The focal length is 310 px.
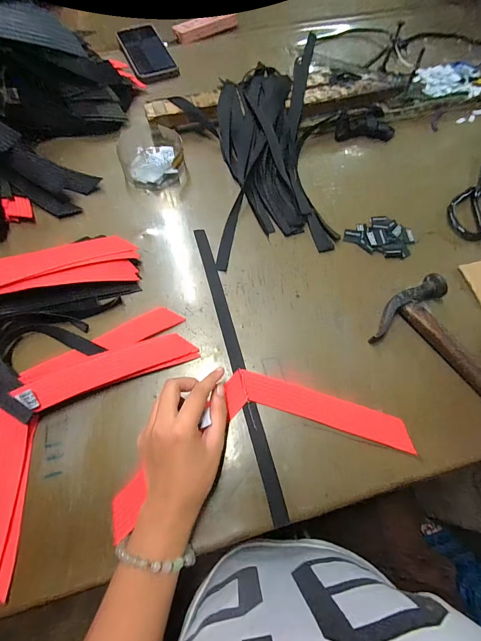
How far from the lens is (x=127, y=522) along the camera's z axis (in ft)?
0.984

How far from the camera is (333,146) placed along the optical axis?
0.539 meters

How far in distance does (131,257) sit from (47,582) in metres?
0.361

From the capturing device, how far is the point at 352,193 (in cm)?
49.7

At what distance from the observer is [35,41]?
44.0 cm

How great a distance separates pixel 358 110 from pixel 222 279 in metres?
0.399

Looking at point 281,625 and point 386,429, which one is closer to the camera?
point 281,625

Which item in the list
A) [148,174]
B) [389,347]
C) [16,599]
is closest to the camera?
[16,599]

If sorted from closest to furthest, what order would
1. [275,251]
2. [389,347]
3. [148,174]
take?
[389,347]
[275,251]
[148,174]

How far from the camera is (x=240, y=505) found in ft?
1.049

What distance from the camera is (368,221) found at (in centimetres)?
46.6

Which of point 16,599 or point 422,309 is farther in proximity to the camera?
point 422,309

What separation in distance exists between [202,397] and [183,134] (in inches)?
18.12

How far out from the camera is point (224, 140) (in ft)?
1.650

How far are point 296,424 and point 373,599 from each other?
15.3 centimetres

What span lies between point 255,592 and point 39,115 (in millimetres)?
665

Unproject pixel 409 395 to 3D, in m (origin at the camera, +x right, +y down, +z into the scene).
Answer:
(0.199, 0.089, 0.370)

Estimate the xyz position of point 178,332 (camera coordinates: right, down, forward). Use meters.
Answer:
(-0.077, 0.015, 0.393)

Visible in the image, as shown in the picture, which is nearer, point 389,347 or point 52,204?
point 389,347

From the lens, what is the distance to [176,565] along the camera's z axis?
0.879 ft

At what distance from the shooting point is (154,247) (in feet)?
1.454

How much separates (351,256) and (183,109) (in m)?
0.364

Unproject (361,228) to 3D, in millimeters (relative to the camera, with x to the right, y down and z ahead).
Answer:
(176, -134, 457)
